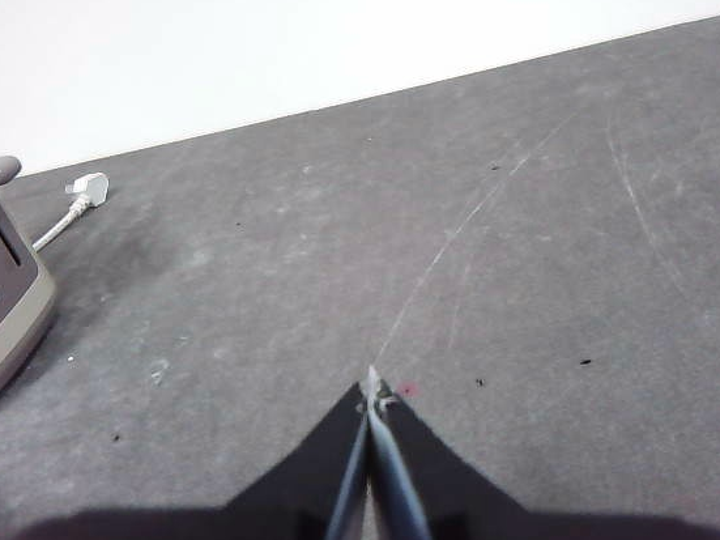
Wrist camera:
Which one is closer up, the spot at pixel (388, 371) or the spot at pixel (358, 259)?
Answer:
Of the spot at pixel (388, 371) and the spot at pixel (358, 259), the one in front from the camera's view is the spot at pixel (388, 371).
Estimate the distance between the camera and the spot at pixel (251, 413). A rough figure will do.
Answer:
The z-distance from the camera to the spot at pixel (251, 413) is 32cm.
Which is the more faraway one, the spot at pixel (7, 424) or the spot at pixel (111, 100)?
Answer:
Seen from the camera, of the spot at pixel (7, 424) and the spot at pixel (111, 100) the further one is the spot at pixel (111, 100).
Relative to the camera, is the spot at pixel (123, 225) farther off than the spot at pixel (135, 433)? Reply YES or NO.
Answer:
YES
